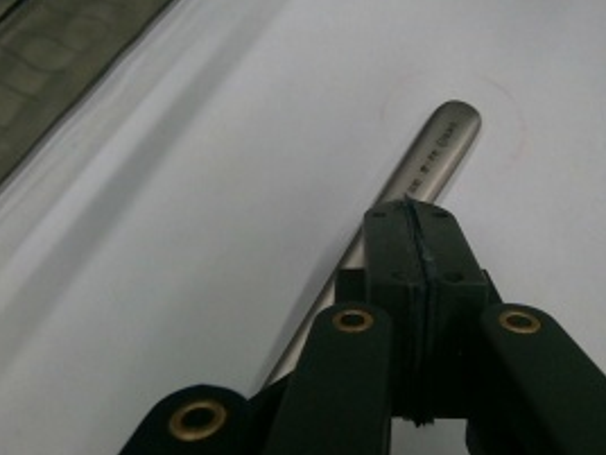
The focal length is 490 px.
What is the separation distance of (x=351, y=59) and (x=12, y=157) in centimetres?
9.2

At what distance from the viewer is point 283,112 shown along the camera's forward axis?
13.6cm

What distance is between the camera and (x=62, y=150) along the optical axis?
0.136m

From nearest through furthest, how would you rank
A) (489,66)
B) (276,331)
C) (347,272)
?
(347,272) → (276,331) → (489,66)

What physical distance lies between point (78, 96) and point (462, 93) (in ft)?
0.345

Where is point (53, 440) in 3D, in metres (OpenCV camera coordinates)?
(-0.048, 0.042, 0.103)

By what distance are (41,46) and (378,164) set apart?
8.6cm

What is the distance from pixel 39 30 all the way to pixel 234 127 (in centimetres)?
4.9

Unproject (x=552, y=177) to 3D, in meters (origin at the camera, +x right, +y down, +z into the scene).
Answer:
(0.064, -0.013, 0.119)

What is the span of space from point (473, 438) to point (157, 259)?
79 mm

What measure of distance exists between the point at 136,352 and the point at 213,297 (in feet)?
0.062

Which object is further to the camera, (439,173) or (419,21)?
(419,21)

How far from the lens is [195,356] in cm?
10.8

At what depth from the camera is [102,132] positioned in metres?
0.138

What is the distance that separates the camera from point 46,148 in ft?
0.447

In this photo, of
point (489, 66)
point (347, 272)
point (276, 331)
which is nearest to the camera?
point (347, 272)

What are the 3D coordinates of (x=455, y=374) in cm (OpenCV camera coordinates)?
(2.4, 2.3, 7.4)

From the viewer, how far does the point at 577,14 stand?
144mm

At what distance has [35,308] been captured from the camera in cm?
11.6

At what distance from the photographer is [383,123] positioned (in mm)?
131

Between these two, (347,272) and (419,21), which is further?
(419,21)

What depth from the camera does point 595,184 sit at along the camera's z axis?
0.117 meters
